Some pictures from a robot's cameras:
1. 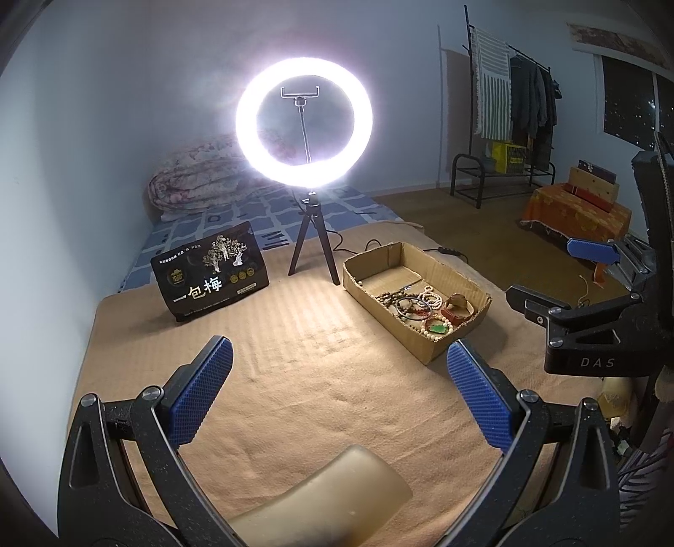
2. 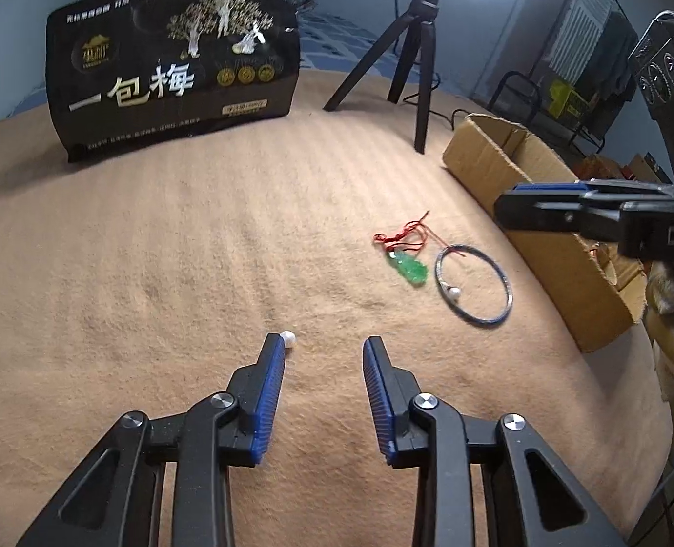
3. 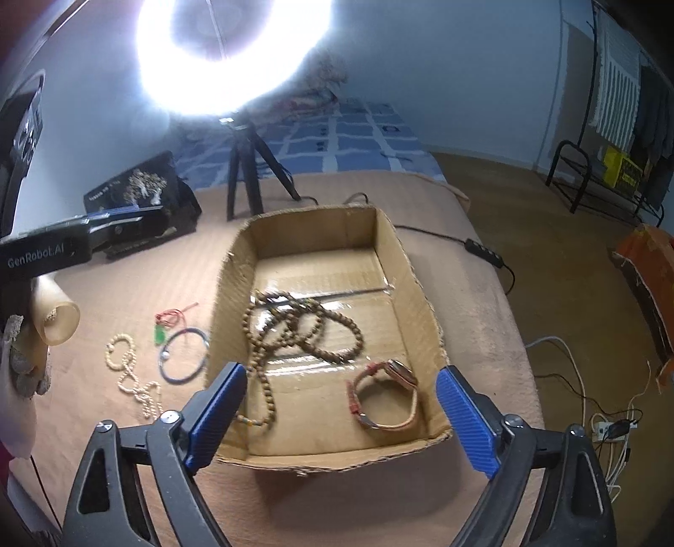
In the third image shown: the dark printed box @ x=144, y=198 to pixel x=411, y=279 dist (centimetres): 44.4
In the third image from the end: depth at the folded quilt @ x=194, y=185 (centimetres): 104.3
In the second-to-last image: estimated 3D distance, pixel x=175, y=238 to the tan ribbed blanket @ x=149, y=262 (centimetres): 2.4
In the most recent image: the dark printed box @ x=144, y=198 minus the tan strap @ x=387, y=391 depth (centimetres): 12.0
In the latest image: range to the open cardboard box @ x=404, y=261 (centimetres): 24.1
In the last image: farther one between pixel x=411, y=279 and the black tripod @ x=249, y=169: black tripod @ x=249, y=169
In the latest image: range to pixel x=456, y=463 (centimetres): 17.1
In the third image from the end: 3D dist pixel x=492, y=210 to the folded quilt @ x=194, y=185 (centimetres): 199.9
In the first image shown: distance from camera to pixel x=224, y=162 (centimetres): 105.5
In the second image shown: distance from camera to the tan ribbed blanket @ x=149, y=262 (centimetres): 15.6
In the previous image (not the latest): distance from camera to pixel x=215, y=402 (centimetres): 7.4
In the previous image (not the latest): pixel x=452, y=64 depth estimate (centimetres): 152.1
